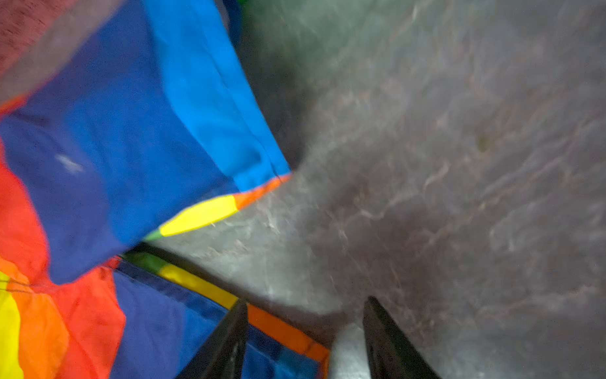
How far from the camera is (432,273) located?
0.345 feet

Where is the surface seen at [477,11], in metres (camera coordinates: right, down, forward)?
(0.092, -0.087, 0.114)

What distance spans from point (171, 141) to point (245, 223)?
0.208 ft

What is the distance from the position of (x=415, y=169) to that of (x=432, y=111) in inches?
1.19

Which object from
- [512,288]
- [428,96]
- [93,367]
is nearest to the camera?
[512,288]

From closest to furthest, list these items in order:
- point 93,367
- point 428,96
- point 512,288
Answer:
1. point 512,288
2. point 428,96
3. point 93,367

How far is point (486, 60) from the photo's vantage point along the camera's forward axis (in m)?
0.110

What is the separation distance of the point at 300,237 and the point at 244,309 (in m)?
0.051

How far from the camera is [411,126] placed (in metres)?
0.118

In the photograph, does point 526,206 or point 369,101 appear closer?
point 526,206

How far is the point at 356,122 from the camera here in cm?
13.0

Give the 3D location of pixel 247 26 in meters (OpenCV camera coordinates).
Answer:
(-0.045, -0.122, 0.175)

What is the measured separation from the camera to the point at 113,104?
12.5cm

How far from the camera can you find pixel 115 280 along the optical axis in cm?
15.3

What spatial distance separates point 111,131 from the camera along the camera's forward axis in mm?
127

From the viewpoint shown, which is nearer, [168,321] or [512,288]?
[512,288]

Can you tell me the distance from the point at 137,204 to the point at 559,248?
0.199 m

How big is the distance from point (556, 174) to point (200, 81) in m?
0.164

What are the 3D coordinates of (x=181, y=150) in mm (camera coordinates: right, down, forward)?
(-66, -20, 119)

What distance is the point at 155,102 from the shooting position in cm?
11.7

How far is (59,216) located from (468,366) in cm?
23.0

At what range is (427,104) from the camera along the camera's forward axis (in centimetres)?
11.7
